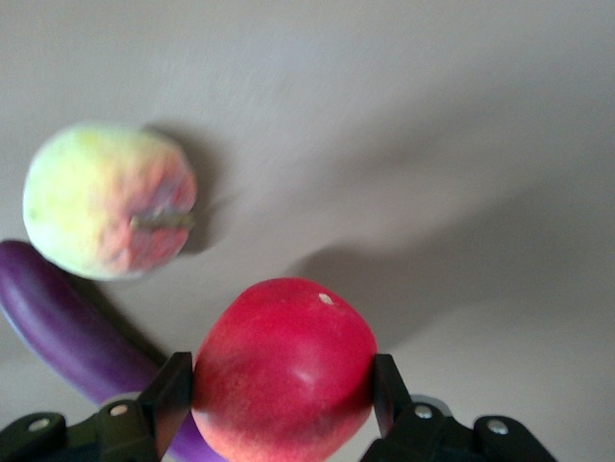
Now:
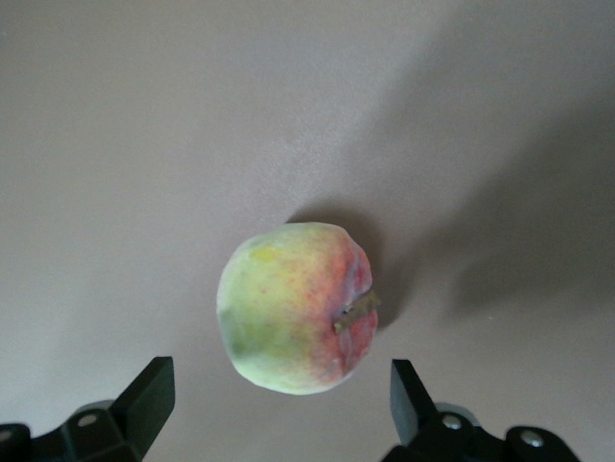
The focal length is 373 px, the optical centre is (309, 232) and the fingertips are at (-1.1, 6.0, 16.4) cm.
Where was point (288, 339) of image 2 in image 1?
[83, 218]
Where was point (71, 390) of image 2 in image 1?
out of view
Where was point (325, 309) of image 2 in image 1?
[127, 205]
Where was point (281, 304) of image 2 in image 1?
[86, 186]
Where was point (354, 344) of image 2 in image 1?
[150, 247]
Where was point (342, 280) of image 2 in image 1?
[155, 188]
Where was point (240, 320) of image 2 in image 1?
[44, 189]
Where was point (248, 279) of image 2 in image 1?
[64, 154]
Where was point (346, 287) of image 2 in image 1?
[157, 196]
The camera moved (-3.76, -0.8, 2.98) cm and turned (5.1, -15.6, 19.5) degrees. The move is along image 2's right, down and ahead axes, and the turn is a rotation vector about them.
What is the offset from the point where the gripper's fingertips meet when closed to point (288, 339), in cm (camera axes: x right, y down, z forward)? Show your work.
Same point in image 1: (83, 218)
Lens distortion: small
Corrected for the turn = (83, 218) rotated by (-5.1, 15.6, -19.5) degrees = (214, 303)
Parallax in x = 214 - 288 = -74 px
Pixels from centre = 214 - 309 = -95 px
Depth = (focal length × move right - pixels from centre × move ahead) / parallax = (373 × (-3.76) - (-95) × 2.98) / (-74) = (-1402.48 - (-283.1)) / (-74) = -1119.38 / (-74) = 15.1 cm
Right of the camera = (x - centre x) × depth / focal length = (288 - 309) × 15.1 / 373 = -0.9 cm
Down from the camera = (y - centre y) × depth / focal length = (339 - 232) × 15.1 / 373 = 4.3 cm
From the fingertips = (right, down, depth) - fingertips = (-0.9, 4.3, 15.1) - (-1.1, 6.0, 16.4) = (0.2, -1.7, -1.3) cm
Between the fingers? maybe
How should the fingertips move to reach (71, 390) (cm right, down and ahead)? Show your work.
Same point in image 1: out of view, so can't triangulate
Depth ≈ 31.4 cm
Right of the camera ≈ -20.3 cm
Down from the camera ≈ 13.4 cm
From the fingertips = (right, down, depth) - fingertips = (-20.3, 13.4, 31.4) - (-1.1, 6.0, 16.4) = (-19.2, 7.4, 15.0) cm
Between the fingers? no
